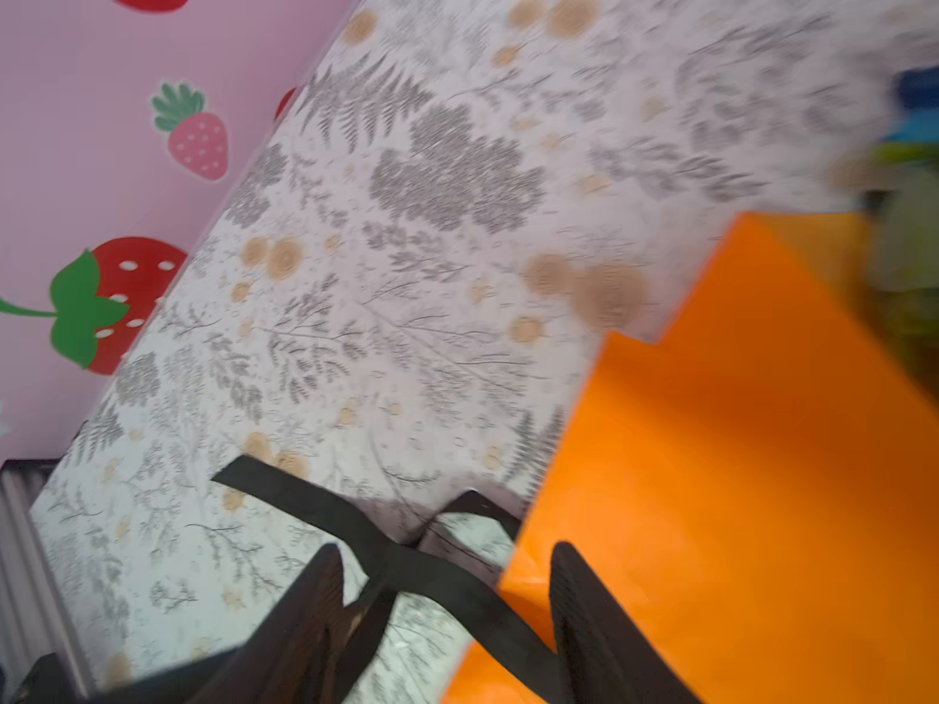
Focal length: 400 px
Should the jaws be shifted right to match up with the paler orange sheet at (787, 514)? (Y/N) Y
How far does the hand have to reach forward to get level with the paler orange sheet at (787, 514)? 5.6 cm or so.
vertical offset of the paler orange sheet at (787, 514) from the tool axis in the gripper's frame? Shift 4.9 cm down.
